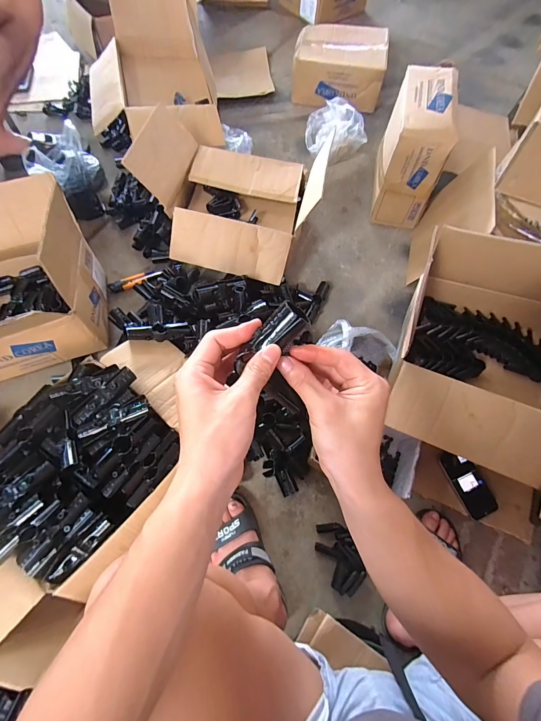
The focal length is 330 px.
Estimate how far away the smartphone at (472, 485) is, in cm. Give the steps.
Edge pixels: (443, 451), (483, 518)
Physical size parallel to the image plane ≈ 17.4 cm
Apparent size = √((483 - 443)² + (518 - 451)²) = 78 px
Depth = focal length × physical size / apparent size = 330 × 17.4 / 78 = 73.6 cm
